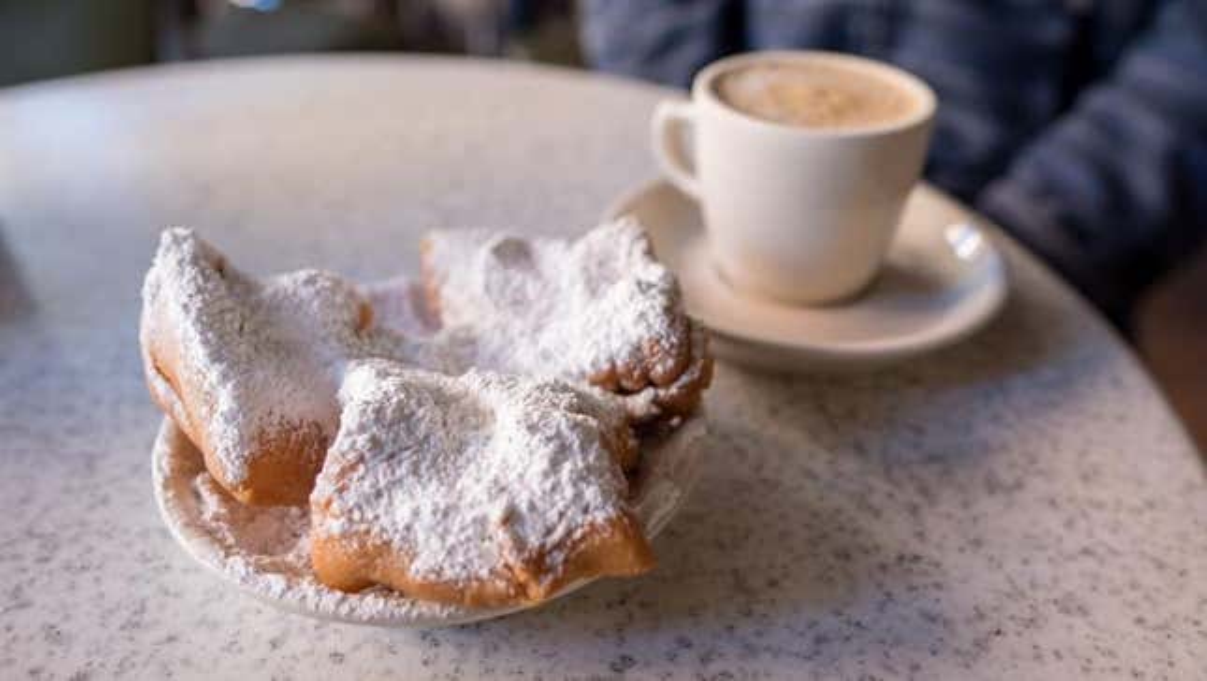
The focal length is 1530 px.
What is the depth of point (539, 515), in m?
0.407
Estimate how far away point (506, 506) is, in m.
0.407
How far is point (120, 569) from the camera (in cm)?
48.1
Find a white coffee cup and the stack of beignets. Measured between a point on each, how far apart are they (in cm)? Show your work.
White coffee cup: at (796, 182), depth ≈ 59.2 cm
Stack of beignets: at (433, 406), depth ≈ 42.7 cm
Gap across the image ≈ 14.5 cm
Depth gap = 59.2 − 42.7 = 16.5 cm
Straight-line distance = √(gap across the image² + depth gap²) = √(14.5² + 16.5²) = 22.0 cm
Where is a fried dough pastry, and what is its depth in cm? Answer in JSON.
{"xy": [472, 489], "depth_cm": 41.2}
